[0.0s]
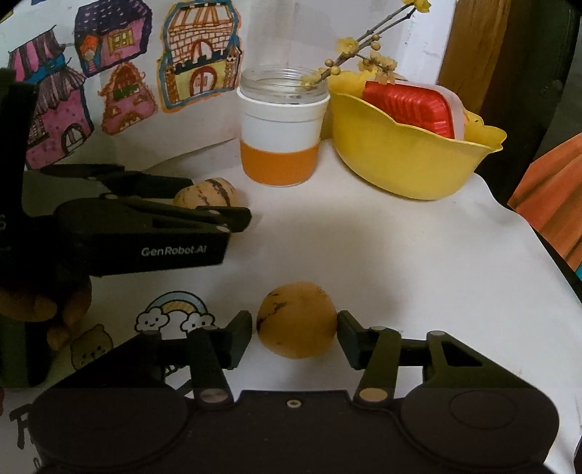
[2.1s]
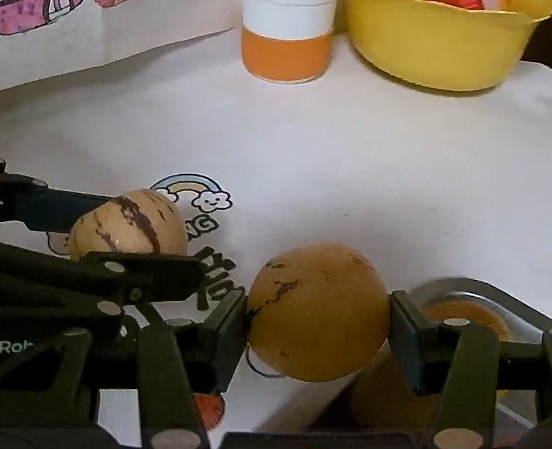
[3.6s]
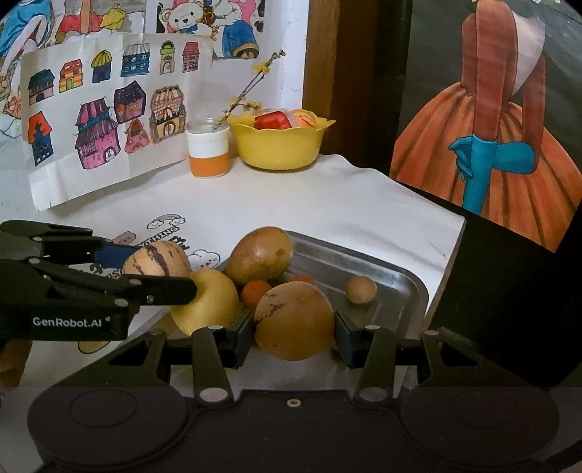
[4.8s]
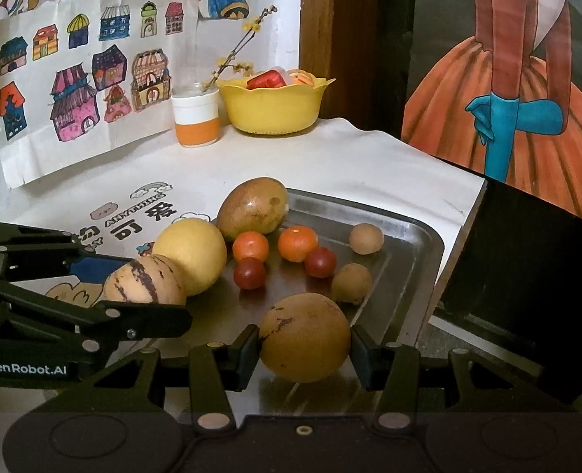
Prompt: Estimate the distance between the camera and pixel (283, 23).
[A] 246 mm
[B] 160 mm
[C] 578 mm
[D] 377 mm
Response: [C] 578 mm

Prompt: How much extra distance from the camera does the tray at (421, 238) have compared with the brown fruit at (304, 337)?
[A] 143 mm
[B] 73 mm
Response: [A] 143 mm

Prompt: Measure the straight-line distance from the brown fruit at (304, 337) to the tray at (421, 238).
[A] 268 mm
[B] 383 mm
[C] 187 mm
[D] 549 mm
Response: [C] 187 mm

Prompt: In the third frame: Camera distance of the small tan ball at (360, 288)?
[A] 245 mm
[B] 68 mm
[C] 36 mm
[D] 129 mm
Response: [A] 245 mm

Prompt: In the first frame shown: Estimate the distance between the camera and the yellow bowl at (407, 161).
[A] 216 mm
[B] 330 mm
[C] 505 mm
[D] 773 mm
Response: [A] 216 mm

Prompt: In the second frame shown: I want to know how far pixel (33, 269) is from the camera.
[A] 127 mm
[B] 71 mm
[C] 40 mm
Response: [A] 127 mm

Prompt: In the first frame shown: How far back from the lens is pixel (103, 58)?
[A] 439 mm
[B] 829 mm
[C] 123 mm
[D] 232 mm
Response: [C] 123 mm

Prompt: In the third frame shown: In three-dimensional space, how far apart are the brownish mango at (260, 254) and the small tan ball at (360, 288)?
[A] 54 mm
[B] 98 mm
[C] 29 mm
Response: [B] 98 mm

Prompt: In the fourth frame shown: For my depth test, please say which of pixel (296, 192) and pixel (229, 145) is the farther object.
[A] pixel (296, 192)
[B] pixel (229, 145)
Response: [B] pixel (229, 145)

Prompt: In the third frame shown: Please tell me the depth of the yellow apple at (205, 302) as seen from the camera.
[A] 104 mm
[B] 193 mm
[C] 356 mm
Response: [B] 193 mm

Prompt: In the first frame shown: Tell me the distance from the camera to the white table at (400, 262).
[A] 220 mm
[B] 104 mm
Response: [A] 220 mm

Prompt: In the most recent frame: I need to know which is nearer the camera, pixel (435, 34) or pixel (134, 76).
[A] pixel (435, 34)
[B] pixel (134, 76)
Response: [B] pixel (134, 76)

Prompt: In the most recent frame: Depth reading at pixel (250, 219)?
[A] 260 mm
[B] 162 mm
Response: [A] 260 mm

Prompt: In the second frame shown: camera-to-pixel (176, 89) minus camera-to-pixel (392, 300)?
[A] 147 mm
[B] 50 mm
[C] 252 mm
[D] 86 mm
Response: [C] 252 mm

